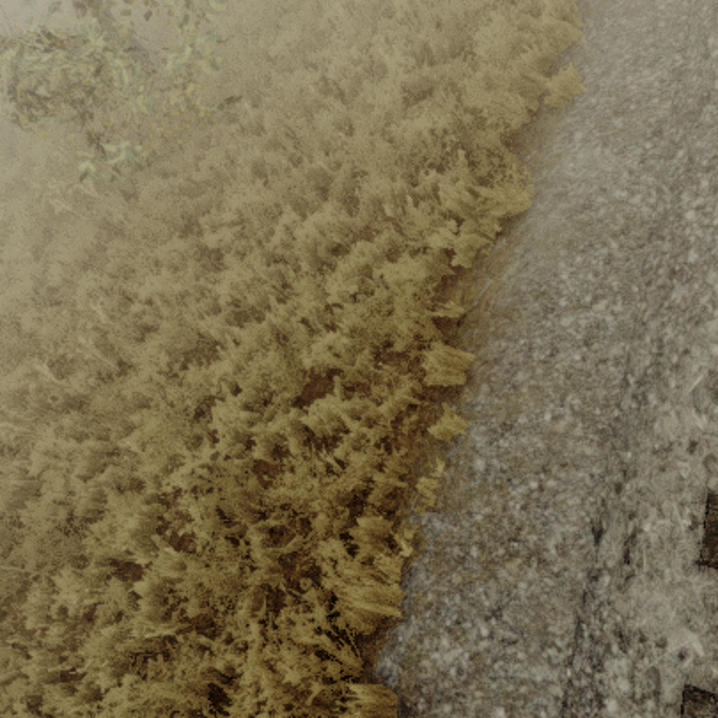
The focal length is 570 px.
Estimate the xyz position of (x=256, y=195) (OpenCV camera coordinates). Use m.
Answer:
(-1.19, -1.86, 6.65)

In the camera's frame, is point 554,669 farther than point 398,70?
No

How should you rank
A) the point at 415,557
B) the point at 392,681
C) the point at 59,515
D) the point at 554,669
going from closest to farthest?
the point at 554,669 < the point at 392,681 < the point at 415,557 < the point at 59,515

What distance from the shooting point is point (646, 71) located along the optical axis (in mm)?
5134

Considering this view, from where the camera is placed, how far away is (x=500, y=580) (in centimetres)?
360

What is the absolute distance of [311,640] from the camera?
3.88 metres

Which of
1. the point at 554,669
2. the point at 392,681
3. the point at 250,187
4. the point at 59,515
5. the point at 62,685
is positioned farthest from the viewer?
the point at 250,187

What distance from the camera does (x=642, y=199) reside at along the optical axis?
179 inches

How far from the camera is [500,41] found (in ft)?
20.0

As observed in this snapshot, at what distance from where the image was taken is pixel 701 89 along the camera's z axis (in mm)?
4702

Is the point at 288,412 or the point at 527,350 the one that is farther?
the point at 288,412

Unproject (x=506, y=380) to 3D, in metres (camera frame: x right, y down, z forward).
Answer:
(1.11, 0.17, 4.30)

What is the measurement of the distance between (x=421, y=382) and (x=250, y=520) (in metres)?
1.95

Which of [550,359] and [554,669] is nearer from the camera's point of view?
[554,669]

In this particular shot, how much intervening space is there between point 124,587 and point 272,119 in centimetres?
574

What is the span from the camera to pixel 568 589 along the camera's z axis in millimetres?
3438

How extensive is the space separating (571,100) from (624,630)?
455cm

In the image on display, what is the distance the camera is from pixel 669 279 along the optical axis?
4045 mm

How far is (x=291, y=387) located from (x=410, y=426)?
4.12 feet

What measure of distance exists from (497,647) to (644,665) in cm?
82

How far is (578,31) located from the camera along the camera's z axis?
5750 mm

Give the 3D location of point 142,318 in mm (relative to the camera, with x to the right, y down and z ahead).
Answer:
(-2742, -493, 7200)

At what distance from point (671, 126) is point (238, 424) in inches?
178
